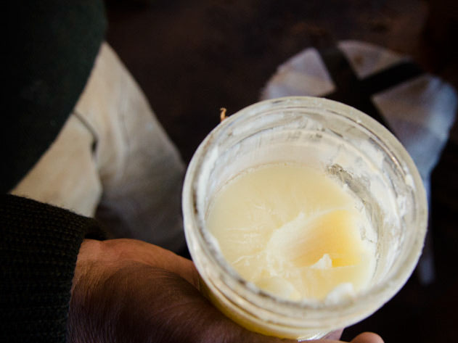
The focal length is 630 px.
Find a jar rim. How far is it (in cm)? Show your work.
Position in the image: (252, 290)
Endpoints: (182, 207), (424, 236)
Size in the image = √((424 − 182)² + (236 − 207)²) = 244 px
Physical size ≈ 8.2 cm
Distance from the camera = focal length × physical size / size in the image = 630 × 8.2 / 244 = 21.2 cm
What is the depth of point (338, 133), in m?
0.251
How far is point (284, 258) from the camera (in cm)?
23.2
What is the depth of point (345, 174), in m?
0.257
